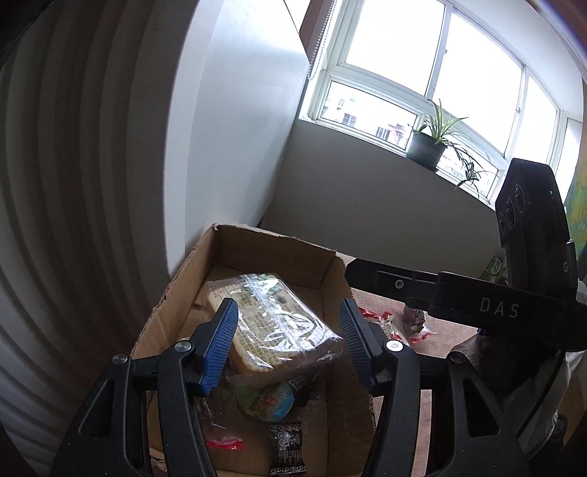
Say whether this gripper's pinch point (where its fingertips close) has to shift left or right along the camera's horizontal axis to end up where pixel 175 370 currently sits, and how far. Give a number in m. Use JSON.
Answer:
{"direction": "left", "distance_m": 0.038}

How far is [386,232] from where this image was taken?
834 mm

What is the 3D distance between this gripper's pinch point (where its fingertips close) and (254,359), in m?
0.057

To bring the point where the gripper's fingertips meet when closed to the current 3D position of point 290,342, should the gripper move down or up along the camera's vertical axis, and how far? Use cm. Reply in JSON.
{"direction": "down", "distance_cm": 4.2}

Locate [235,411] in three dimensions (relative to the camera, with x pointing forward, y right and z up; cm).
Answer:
(14.3, -4.4, -13.6)

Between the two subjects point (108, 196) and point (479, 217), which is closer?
point (108, 196)

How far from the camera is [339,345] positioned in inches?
7.28

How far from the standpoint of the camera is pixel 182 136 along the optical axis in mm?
139

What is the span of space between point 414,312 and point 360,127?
1.391 metres

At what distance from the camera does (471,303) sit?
2.71 inches

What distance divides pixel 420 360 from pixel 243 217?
1.413 ft

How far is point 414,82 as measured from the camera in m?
1.057

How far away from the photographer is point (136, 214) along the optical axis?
0.154m

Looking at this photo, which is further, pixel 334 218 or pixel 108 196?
pixel 334 218

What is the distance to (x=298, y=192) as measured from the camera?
811 mm

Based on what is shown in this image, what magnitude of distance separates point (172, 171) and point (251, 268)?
0.591 ft

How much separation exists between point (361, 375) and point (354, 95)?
1582 millimetres

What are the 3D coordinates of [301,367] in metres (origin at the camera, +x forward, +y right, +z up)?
(0.159, 0.009, -0.097)

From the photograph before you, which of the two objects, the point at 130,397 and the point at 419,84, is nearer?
the point at 130,397

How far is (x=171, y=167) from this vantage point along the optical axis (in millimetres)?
139

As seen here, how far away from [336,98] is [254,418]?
159.4cm

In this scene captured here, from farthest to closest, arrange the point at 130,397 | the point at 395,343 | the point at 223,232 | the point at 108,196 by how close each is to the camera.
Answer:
1. the point at 223,232
2. the point at 108,196
3. the point at 395,343
4. the point at 130,397

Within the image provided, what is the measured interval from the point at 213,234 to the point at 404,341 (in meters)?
0.288

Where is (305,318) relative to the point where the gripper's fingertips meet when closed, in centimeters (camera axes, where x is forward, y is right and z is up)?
(6.2, 1.4, -3.1)

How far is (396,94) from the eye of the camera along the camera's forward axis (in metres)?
1.120

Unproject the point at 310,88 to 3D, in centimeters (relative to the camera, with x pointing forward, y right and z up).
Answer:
(73.1, 8.5, 60.6)

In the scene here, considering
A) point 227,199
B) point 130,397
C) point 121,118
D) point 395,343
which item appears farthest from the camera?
point 227,199
